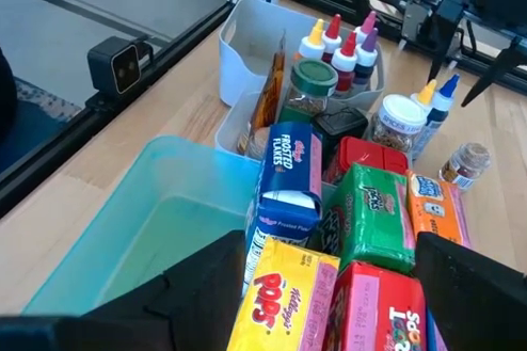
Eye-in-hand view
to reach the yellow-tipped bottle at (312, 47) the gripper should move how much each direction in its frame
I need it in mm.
left by 1 mm, up by 66 mm and forward by 310 mm
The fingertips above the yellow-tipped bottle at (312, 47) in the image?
no
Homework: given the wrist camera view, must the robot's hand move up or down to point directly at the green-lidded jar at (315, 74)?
up
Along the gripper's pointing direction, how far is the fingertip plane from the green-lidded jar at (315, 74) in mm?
approximately 245 mm
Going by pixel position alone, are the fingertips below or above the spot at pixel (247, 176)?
below
